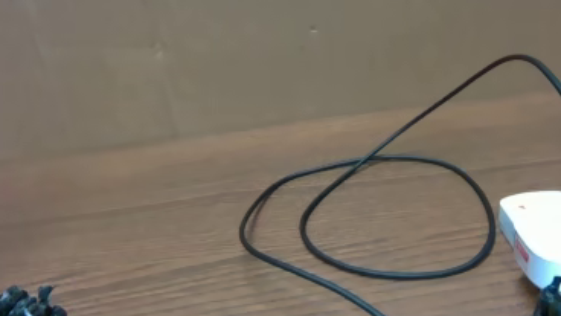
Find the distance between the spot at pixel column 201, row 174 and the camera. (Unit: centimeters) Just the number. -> 55.2
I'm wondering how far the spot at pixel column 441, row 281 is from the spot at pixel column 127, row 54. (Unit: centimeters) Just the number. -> 45.4
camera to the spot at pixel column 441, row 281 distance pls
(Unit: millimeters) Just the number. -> 351
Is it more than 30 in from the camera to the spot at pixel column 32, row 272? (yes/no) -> no
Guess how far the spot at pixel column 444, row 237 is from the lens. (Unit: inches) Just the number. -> 15.4
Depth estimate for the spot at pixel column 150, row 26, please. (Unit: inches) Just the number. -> 23.4
